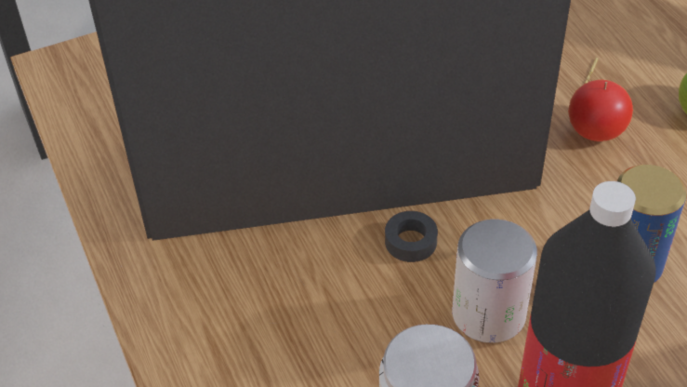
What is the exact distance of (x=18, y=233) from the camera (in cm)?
242.0

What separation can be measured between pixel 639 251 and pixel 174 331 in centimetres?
49.3

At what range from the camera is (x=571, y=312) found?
2.736ft

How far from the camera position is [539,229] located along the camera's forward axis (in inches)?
46.37

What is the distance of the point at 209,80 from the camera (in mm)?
1026

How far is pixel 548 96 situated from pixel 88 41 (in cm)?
62.7

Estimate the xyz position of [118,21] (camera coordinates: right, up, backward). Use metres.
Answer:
(-0.200, 0.152, -0.959)

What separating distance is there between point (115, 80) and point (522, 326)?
0.464 meters

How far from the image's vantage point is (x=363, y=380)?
3.456 feet

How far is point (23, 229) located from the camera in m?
2.429

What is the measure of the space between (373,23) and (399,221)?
0.247 meters

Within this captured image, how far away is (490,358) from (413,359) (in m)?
0.151

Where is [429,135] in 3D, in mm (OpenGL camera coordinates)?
(90, 60, -1127)

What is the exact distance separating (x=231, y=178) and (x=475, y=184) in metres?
0.271

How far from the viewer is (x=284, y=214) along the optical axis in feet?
3.878

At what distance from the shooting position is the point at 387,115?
1.097 metres

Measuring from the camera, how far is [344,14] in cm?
99.4

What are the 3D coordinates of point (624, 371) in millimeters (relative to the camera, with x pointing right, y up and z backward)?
(235, -149, -910)
